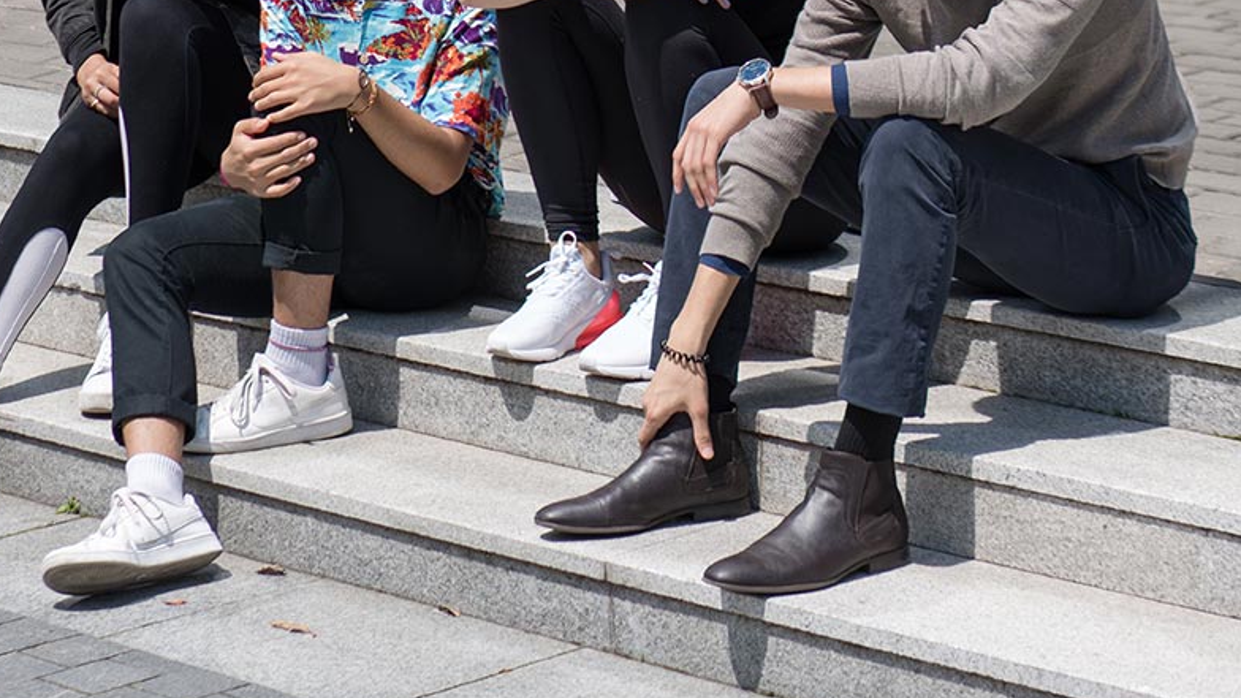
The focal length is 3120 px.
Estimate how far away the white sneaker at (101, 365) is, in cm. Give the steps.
Edges: (102, 313), (102, 418)
Physical size parallel to the image plane ~ 18.2 cm
Size in pixels = 418 - 313 = 105 px
Distance = focal length * physical size / size in pixels = 3120 * 18.2 / 105 = 540.8 cm
